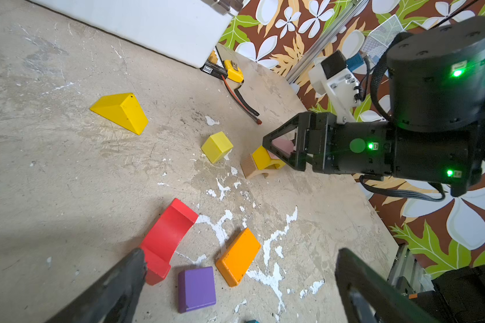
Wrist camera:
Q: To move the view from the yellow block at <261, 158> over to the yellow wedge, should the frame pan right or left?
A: left
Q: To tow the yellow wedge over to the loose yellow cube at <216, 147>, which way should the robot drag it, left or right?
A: right
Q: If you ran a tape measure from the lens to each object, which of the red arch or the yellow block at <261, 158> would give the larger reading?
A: the yellow block
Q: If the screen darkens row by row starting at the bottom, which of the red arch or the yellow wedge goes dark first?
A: the red arch
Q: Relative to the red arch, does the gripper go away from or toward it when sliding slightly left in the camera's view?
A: toward
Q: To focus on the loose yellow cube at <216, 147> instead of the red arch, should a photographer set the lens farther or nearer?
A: farther
